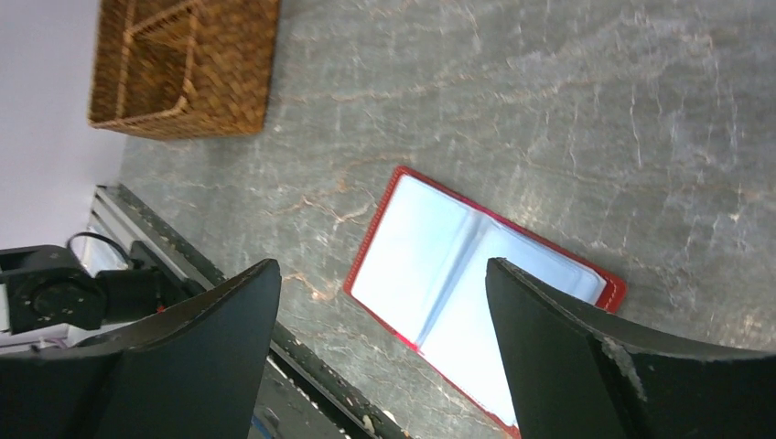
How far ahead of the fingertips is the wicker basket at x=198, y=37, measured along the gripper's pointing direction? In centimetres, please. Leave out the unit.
23.9

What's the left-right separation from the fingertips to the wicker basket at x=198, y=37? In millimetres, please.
left: 153

